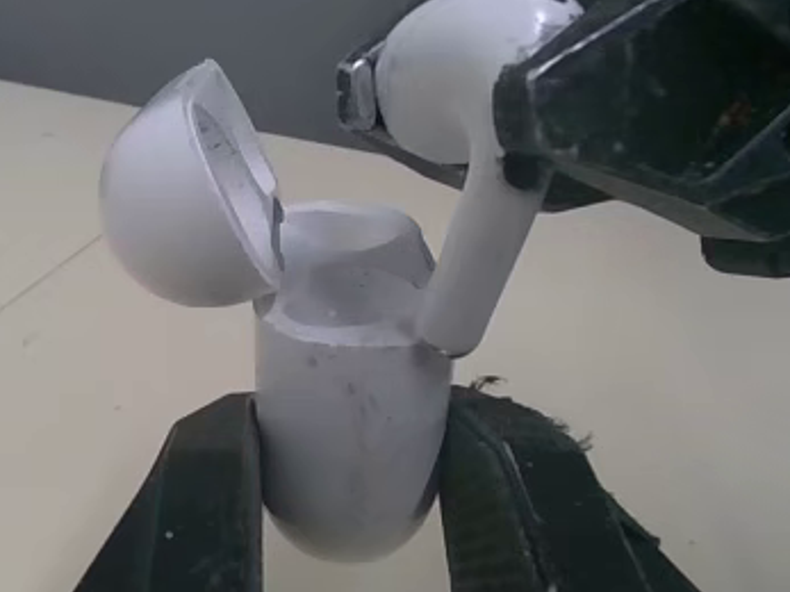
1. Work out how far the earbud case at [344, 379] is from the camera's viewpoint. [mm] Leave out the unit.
81
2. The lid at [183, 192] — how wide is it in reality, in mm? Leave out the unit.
18
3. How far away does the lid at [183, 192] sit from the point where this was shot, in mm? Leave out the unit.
77
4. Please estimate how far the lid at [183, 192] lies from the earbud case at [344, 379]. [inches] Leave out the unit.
0.9
